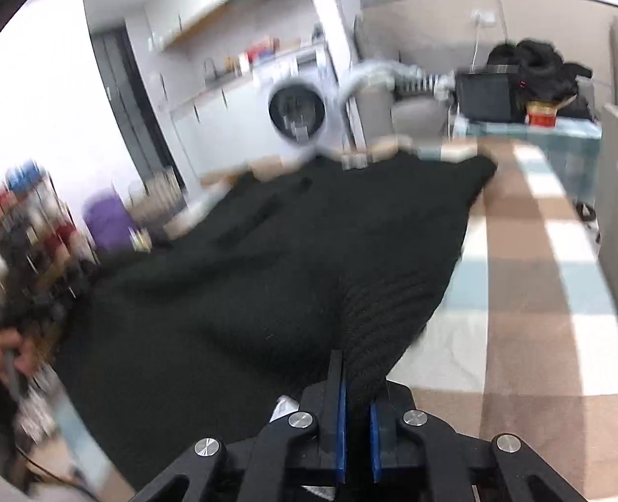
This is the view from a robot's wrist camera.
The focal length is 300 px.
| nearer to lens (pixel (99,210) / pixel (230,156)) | Pixel (99,210) |
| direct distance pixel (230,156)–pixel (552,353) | 324 cm |
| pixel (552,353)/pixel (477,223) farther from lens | Pixel (477,223) |
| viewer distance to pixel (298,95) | 221 cm |
